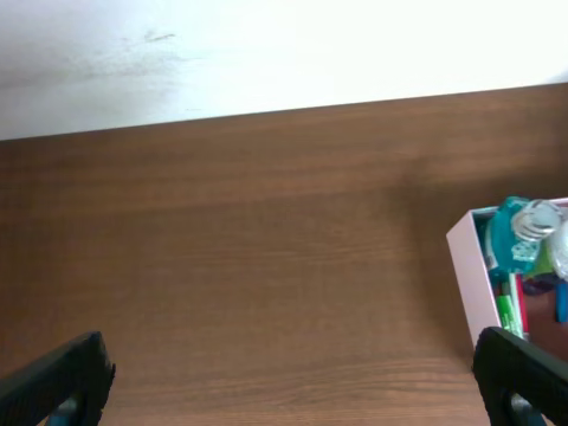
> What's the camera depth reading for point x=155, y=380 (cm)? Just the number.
50
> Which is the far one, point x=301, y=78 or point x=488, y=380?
point x=301, y=78
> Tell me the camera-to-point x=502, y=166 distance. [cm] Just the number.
54
